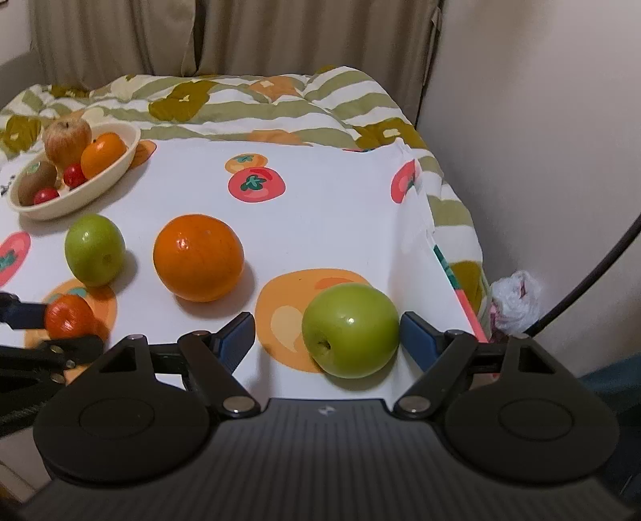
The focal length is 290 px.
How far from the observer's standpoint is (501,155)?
2.283 ft

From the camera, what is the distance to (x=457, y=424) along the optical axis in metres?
0.047

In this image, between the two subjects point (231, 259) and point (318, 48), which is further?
point (318, 48)

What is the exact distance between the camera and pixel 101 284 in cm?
17.3

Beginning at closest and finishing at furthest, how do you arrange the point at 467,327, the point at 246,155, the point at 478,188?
the point at 467,327
the point at 246,155
the point at 478,188

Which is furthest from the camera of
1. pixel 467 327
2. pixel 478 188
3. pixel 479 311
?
pixel 478 188

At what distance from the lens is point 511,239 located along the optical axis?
66.1 cm

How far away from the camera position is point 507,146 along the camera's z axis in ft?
2.182

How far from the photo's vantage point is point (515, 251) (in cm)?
64.3

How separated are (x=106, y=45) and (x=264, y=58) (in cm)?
83.9

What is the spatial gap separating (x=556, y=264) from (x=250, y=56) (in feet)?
4.436

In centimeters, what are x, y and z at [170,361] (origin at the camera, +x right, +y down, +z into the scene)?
(-4.9, 3.6, 8.0)

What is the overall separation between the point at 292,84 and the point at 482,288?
0.993 metres

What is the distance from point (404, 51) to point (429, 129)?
390 millimetres

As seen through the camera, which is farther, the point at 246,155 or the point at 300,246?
the point at 246,155

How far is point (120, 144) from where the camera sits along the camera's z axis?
0.251 meters

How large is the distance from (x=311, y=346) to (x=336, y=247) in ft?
0.334

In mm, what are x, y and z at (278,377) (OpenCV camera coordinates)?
(-27, 77, 162)

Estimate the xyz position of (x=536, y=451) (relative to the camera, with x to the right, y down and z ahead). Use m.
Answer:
(0.039, 0.037, 0.034)

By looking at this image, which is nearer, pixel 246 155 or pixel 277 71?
pixel 246 155

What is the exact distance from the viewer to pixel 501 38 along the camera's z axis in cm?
60.0

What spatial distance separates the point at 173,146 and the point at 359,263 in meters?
0.280

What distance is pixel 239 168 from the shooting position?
1.009ft
